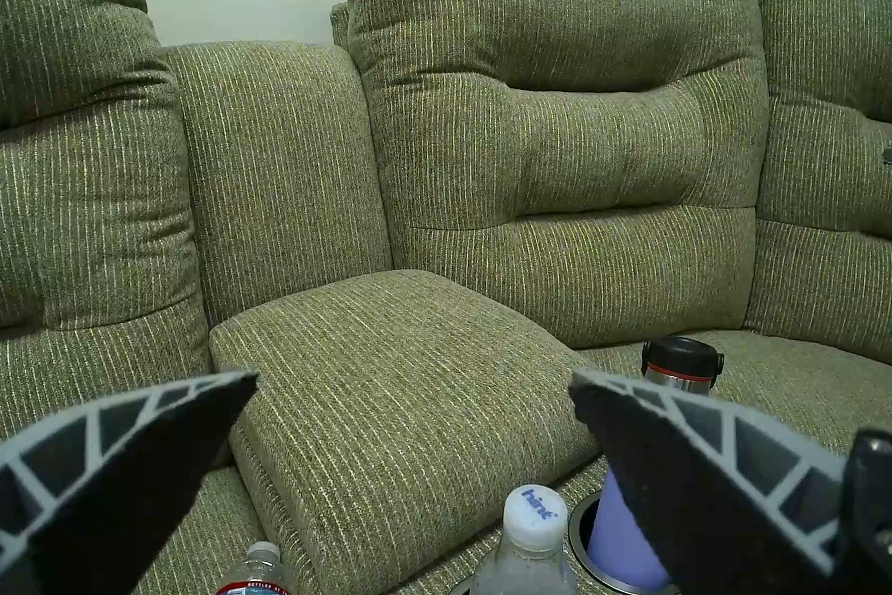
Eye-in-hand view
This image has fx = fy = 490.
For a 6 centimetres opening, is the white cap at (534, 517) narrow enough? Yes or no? yes
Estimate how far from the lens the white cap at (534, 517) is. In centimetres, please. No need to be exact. 25
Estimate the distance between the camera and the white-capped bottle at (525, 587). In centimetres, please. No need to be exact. 26
